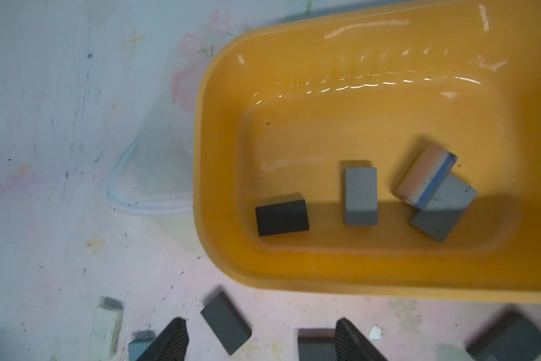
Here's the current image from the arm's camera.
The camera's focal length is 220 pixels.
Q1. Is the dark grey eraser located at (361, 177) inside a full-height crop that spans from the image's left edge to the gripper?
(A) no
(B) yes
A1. (A)

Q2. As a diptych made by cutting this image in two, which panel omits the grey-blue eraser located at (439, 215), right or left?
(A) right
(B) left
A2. (B)

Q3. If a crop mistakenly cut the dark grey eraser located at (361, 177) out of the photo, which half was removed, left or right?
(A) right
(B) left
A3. (A)

